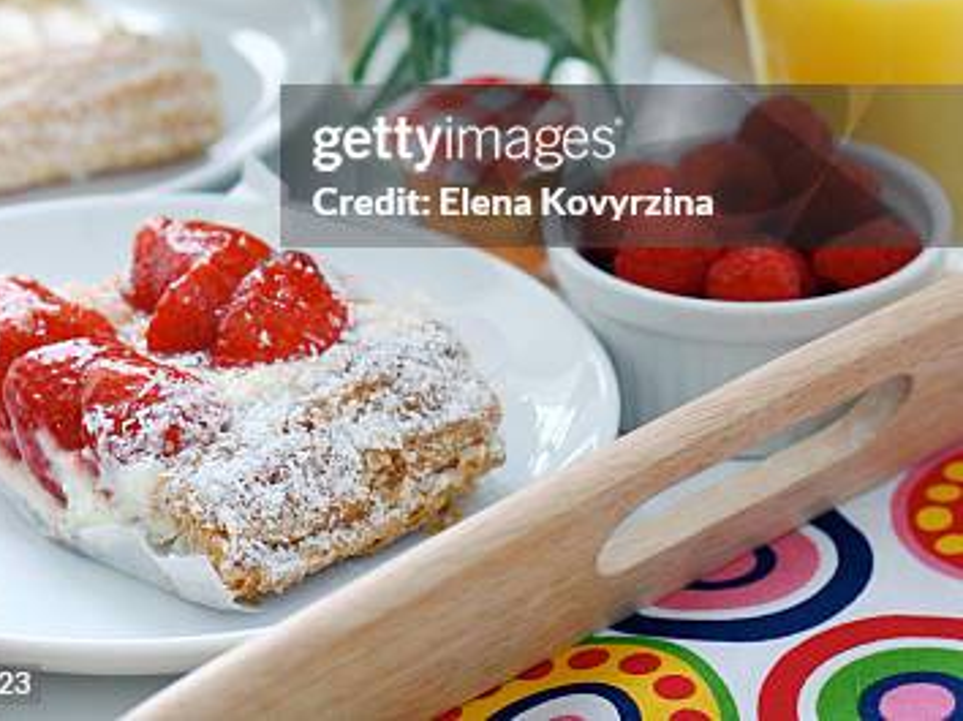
**Question:** From where this photo was taken, how far away is the white bowl at pixel <733, 327>? Measure in metres. No need to be exact.
**Answer:** 0.84

**Question:** Please, the length of the white bowl at pixel <733, 327>? Measure in metres. No need to be exact.
**Answer:** 0.08

**Question:** Report the depth value at the pastry slice with strawberries at pixel <218, 404>. Measure in metres. No need to be exact.
**Answer:** 0.81

